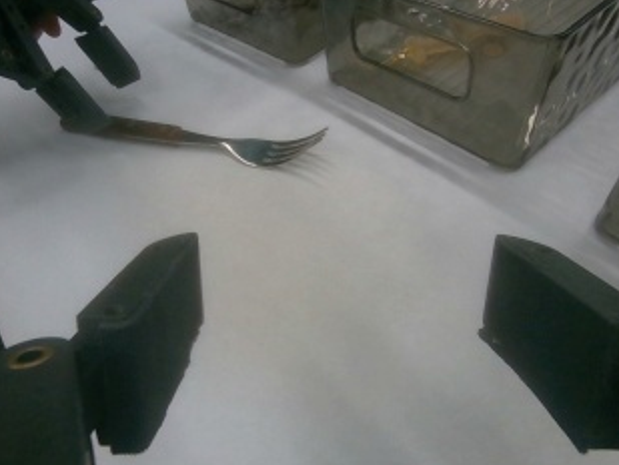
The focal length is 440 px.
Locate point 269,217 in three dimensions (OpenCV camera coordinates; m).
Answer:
(-0.022, -0.008, 0.239)

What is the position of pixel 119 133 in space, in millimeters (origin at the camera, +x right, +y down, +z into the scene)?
(-132, -69, 300)

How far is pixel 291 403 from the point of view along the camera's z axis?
0.17 m

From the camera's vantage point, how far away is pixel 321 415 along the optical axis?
170 mm

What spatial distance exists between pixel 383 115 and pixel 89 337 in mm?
249

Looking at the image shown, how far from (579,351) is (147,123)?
29.5cm

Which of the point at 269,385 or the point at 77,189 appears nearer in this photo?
the point at 269,385

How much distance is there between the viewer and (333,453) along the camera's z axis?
0.16 m

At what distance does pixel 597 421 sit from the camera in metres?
0.07

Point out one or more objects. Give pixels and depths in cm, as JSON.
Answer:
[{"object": "fork", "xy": [211, 141], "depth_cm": 28.4}]

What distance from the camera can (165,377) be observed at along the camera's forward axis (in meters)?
0.08

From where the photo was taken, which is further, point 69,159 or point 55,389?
point 69,159

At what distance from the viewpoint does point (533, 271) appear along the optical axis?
83mm

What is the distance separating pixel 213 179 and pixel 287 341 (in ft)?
0.39

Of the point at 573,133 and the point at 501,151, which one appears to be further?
the point at 573,133

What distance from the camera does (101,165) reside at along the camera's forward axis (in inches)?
11.28

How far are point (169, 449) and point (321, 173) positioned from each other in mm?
160

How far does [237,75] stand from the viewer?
1.100 feet
